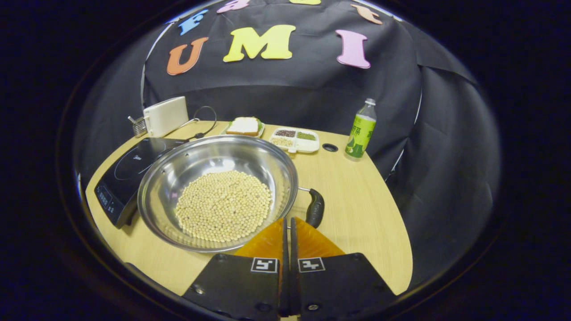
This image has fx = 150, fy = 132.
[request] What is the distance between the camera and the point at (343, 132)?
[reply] 28 inches
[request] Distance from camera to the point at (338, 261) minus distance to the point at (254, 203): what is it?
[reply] -7 inches
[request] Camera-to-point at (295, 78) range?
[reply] 23 inches
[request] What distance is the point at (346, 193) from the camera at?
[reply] 12 inches
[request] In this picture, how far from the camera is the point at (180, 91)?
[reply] 23 inches
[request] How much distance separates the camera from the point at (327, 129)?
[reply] 28 inches
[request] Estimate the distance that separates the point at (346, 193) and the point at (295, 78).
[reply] 24 inches
